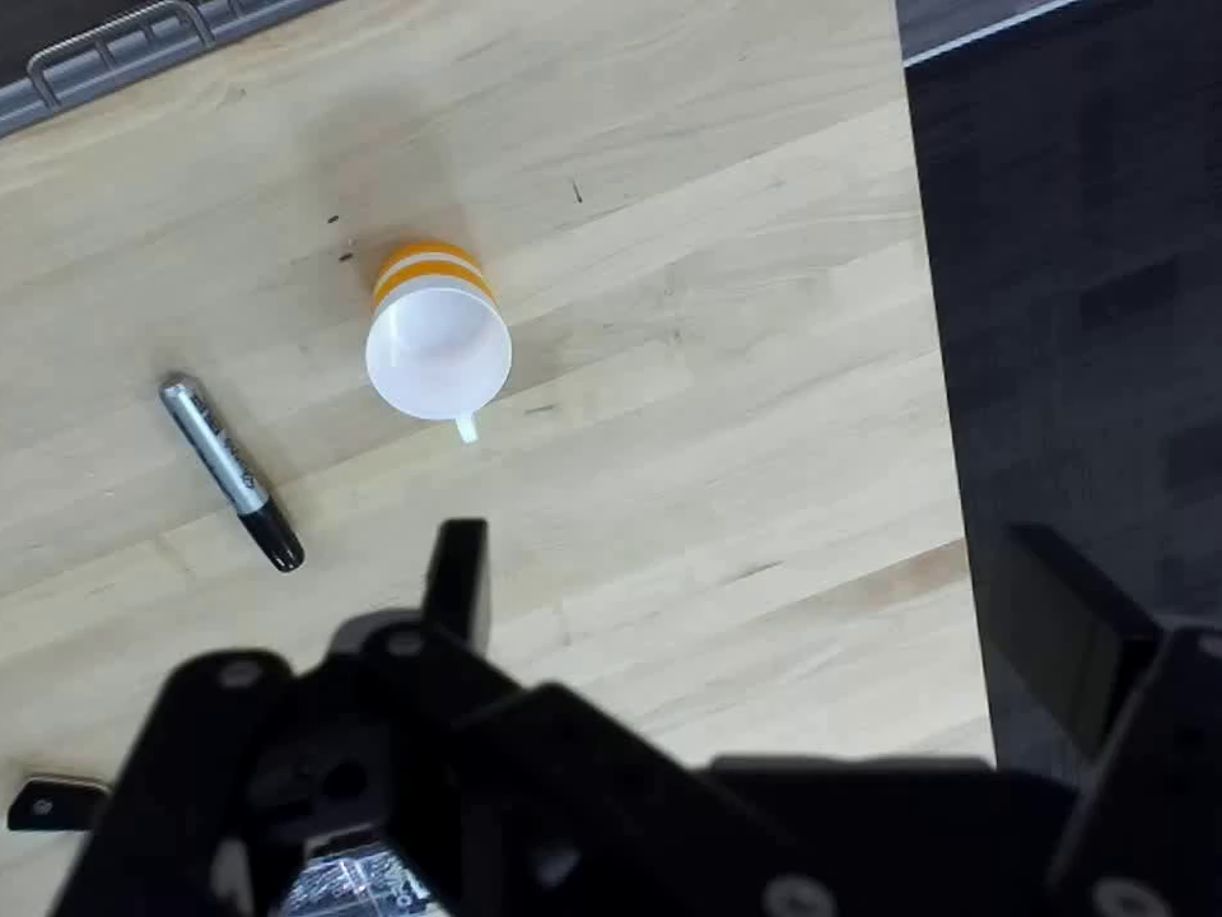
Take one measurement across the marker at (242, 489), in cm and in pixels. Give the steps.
Actual span: about 13.9 cm
Edge pixels: (171, 377), (293, 568)
Span in the image = sqrt((293 - 171)^2 + (568 - 377)^2) = 227 px
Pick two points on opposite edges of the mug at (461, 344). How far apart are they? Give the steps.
Actual span: about 7.4 cm
Edge pixels: (375, 304), (510, 367)
Span in the image = sqrt((510 - 375)^2 + (367 - 304)^2) = 149 px
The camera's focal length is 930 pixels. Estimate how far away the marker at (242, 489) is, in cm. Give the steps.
Distance from the camera = focal length * actual span / span in the image = 930 * 13.9 / 227 = 56.9 cm
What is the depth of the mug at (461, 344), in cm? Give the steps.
Distance from the camera = focal length * actual span / span in the image = 930 * 7.4 / 149 = 46.2 cm
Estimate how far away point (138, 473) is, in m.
0.563
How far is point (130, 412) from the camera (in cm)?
54.3
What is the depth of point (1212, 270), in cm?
166.9
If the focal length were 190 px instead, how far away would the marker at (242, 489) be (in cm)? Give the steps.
Distance from the camera = focal length * actual span / span in the image = 190 * 13.9 / 227 = 11.6 cm
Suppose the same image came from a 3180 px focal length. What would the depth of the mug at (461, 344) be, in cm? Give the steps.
Distance from the camera = focal length * actual span / span in the image = 3180 * 7.4 / 149 = 157.9 cm
